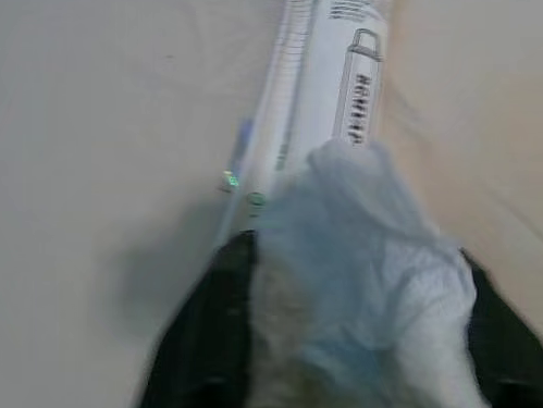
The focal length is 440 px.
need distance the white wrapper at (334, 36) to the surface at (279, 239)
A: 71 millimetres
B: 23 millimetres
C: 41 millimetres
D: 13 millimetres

A: 71 millimetres

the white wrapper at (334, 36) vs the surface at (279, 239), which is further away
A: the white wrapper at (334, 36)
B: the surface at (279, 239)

A: the white wrapper at (334, 36)

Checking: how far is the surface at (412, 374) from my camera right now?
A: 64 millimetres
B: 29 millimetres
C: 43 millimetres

A: 64 millimetres

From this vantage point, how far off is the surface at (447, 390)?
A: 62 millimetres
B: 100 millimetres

A: 62 millimetres

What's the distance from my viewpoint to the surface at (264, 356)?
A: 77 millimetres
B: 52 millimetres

A: 77 millimetres

